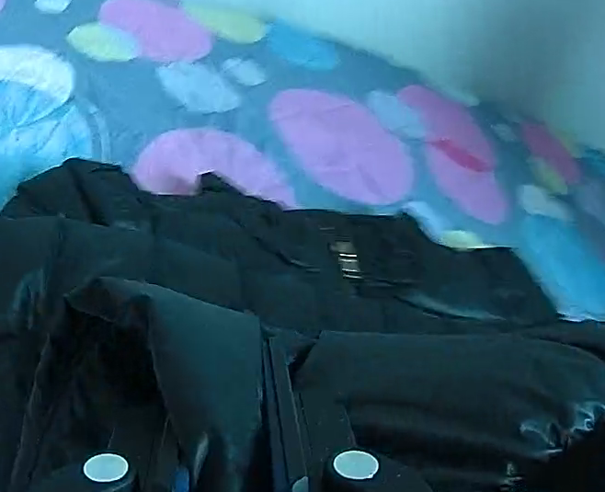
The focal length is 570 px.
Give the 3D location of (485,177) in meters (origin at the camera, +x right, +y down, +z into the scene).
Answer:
(0.211, -0.076, 0.625)

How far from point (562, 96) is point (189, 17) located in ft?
2.045

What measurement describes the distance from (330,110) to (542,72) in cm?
45.3

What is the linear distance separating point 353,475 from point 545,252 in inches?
22.42

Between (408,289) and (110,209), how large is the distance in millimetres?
212

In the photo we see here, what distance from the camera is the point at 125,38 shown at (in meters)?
0.490

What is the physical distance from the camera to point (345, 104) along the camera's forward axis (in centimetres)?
58.5

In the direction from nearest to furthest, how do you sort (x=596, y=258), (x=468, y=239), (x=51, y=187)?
(x=51, y=187)
(x=468, y=239)
(x=596, y=258)

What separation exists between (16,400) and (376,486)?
18.6 centimetres

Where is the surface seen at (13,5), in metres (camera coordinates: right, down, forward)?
(-0.268, -0.227, 0.449)

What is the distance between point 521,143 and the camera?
755mm

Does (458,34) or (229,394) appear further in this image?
(458,34)

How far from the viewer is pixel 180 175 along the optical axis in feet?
1.312

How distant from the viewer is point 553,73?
2.674ft

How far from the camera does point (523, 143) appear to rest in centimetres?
75.9

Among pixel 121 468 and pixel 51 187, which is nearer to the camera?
pixel 121 468

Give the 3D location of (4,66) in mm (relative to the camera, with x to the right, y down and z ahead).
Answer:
(-235, -143, 391)

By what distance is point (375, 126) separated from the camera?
583 millimetres

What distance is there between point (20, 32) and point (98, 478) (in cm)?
46.9

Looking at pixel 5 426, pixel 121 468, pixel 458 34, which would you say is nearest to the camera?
pixel 121 468

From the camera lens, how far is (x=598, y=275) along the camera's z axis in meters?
0.608

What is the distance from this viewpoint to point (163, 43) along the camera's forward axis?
1.670 feet

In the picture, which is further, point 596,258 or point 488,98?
point 488,98
